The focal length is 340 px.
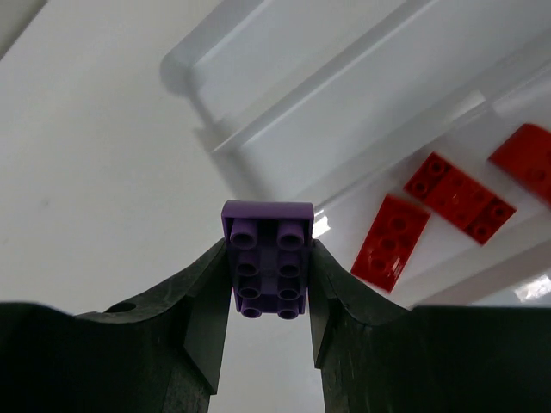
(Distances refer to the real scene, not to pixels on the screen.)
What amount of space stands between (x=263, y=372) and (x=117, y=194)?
0.699 ft

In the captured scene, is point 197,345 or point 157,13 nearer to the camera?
point 197,345

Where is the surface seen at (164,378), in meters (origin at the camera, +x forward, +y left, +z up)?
(0.065, 0.023, -0.034)

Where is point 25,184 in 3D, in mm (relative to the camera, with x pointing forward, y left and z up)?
(349, 269, 20)

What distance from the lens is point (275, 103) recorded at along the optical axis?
0.255 m

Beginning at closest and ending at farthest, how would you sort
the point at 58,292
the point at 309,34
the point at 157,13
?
the point at 309,34 < the point at 157,13 < the point at 58,292

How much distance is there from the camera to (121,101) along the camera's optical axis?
0.303 m

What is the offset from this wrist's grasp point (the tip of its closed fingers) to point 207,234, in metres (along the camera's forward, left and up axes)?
(0.149, 0.061, -0.008)

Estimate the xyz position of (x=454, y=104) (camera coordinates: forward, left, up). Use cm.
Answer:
(22.8, -11.6, 6.8)

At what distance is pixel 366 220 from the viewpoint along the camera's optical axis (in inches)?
10.04

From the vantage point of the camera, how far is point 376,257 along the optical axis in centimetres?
23.5

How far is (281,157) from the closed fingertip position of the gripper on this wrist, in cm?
13.0

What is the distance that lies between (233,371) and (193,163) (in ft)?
0.637

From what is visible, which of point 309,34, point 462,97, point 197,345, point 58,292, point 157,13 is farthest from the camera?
point 58,292

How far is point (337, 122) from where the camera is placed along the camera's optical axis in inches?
9.89

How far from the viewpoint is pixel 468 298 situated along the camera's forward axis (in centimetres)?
24.5

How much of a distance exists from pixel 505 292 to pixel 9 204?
47.3 centimetres

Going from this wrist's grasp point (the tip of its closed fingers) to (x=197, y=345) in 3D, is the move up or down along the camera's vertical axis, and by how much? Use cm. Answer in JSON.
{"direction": "down", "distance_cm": 1.7}

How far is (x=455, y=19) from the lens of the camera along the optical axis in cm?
22.1

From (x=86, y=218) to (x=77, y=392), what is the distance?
33.6 centimetres

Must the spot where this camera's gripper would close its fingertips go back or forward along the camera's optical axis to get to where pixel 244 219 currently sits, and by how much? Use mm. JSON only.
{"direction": "back", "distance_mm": 31}

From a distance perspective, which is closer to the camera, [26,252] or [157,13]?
[157,13]

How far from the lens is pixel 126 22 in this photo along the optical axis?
29.1 centimetres

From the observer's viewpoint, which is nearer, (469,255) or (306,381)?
(469,255)

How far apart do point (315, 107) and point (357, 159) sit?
51 millimetres

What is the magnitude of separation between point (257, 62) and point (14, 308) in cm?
25.8

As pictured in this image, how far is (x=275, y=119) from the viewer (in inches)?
10.32
